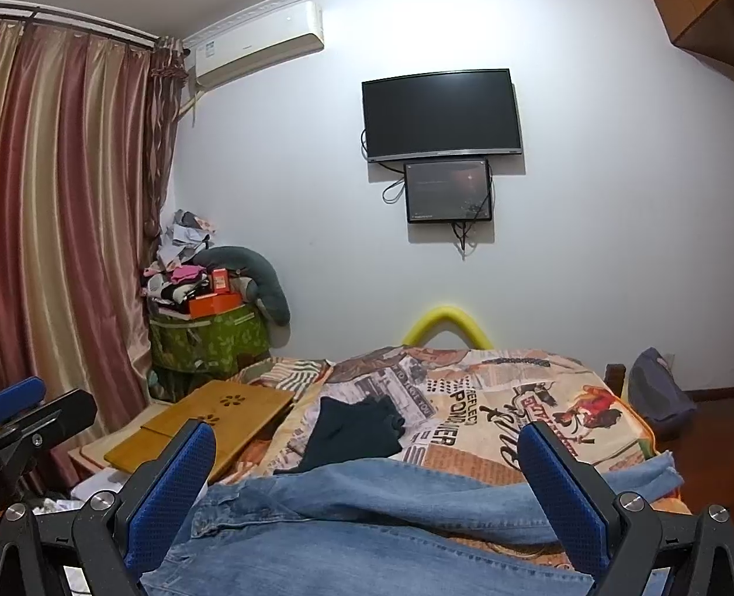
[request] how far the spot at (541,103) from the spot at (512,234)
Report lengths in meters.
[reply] around 0.69 m
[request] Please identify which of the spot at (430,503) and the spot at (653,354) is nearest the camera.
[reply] the spot at (430,503)
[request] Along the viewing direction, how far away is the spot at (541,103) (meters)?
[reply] around 1.42 m
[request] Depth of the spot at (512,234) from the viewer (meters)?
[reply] around 1.60 m
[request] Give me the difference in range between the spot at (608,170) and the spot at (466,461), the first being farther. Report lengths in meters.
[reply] around 0.85 m
